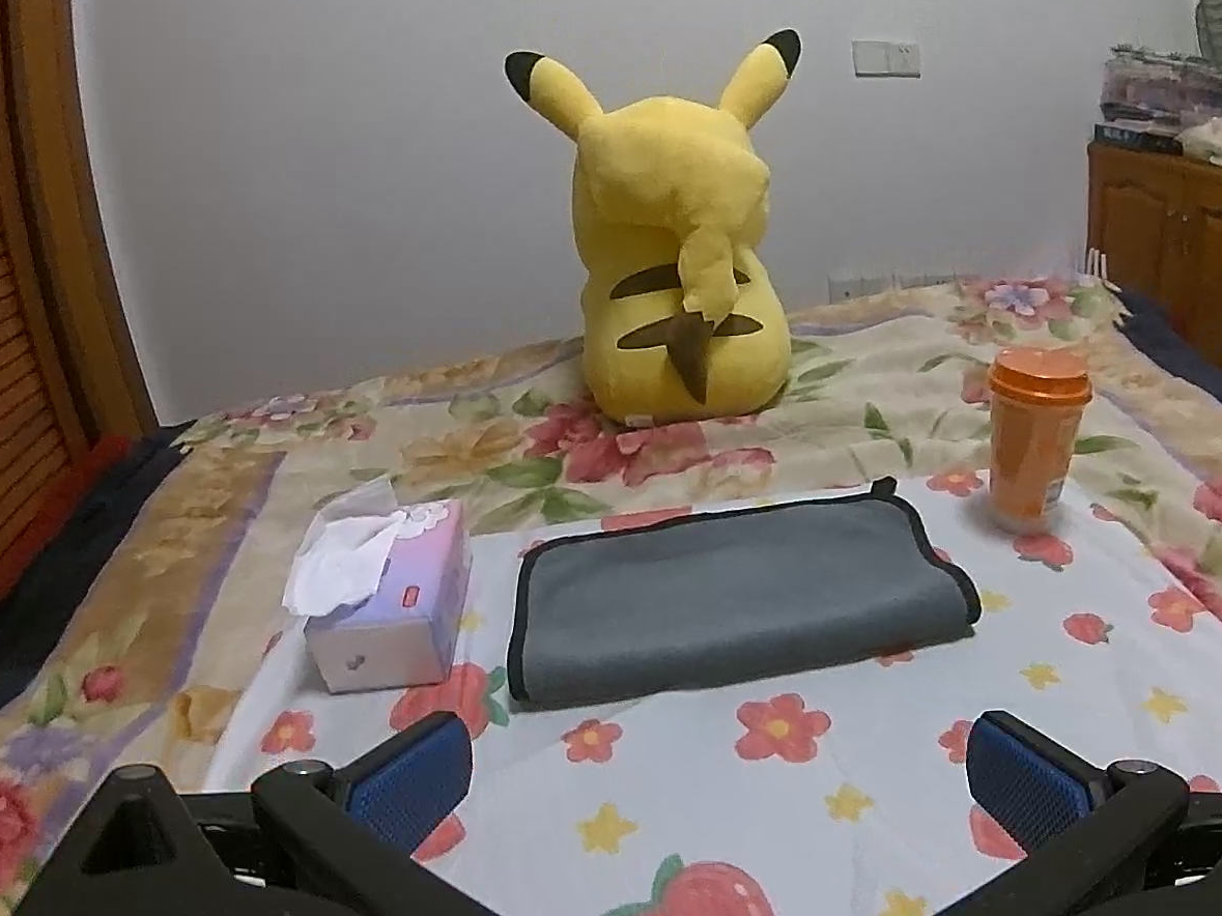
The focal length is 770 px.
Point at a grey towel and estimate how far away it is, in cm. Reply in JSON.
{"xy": [697, 601], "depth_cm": 51.3}
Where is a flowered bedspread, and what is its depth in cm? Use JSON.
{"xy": [144, 681], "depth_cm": 48.0}
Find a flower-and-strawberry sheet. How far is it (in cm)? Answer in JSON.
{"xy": [1152, 620], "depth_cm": 48.2}
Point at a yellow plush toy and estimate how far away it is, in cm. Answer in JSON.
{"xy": [685, 325], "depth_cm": 75.4}
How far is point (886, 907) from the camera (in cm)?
32.4
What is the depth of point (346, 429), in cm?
89.3
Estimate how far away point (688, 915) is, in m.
0.328
